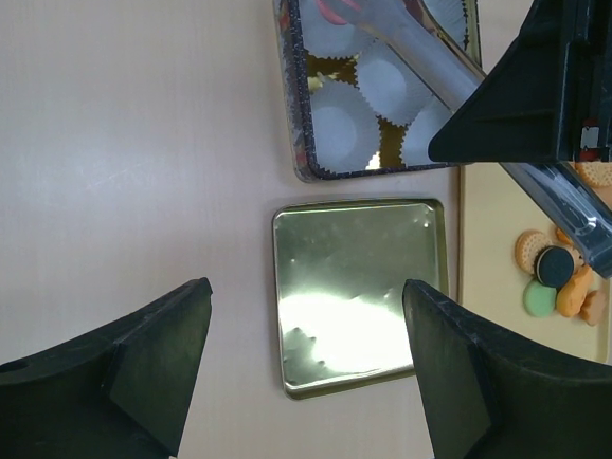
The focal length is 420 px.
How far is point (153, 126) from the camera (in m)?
0.326
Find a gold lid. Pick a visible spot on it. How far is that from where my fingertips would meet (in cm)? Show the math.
Where the fingertips would meet: at (306, 287), depth ≈ 14.9 cm
Gold lid: at (352, 268), depth ≈ 39.1 cm
Forward = object depth - fingertip depth = 39.1 - 14.9 = 24.2 cm
Right of the fingertips ≈ 3.3 cm
Down from the fingertips ≈ 0.8 cm
Straight-line distance = √(forward² + right² + down²) = √(24.2² + 3.3² + 0.8²) = 24.4 cm
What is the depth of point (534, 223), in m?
0.462
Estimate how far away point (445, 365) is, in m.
0.104
